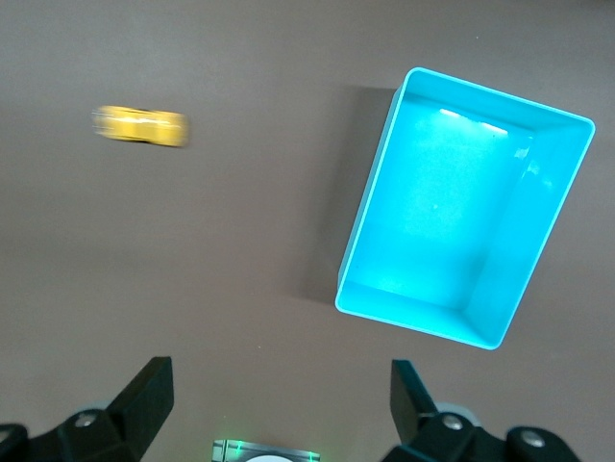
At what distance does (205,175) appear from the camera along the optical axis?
56.1 centimetres

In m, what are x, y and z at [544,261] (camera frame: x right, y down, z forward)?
(0.374, 0.046, 0.588)

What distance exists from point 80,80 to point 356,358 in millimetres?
604

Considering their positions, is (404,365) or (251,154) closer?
(404,365)

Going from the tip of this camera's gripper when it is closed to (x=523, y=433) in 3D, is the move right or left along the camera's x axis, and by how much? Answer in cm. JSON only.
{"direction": "right", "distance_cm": 6.8}

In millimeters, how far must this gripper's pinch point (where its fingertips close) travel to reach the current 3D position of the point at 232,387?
538

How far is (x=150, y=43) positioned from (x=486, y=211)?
1.803 ft

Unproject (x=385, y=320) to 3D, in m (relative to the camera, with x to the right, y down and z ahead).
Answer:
(0.103, 0.119, 0.505)

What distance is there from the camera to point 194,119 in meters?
0.542

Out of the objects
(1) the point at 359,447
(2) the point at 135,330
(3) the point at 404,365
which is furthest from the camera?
(1) the point at 359,447

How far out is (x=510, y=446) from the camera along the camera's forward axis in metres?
0.096

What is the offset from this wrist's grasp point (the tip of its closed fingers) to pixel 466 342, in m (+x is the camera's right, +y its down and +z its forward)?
(0.224, 0.089, 0.339)

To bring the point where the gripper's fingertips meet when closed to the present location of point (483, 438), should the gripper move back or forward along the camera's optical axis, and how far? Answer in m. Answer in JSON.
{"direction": "back", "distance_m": 0.060}

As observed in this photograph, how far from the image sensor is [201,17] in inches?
20.13

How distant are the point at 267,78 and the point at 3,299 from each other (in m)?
0.561

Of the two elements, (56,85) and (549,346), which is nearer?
(56,85)

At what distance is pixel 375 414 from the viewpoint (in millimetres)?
654

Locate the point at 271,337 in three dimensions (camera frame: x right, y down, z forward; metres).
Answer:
(-0.064, 0.175, 0.621)

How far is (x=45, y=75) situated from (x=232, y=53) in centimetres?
27.2

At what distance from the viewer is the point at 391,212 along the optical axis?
0.571 metres

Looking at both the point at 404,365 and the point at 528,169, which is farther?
the point at 528,169

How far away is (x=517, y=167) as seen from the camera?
552 millimetres

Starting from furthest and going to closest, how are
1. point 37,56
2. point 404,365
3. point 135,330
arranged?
1. point 135,330
2. point 37,56
3. point 404,365

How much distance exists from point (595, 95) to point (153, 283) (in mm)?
724

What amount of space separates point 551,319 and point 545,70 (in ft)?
1.274

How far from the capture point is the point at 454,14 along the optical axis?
1.667 ft

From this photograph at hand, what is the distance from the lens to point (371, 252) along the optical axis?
587 millimetres
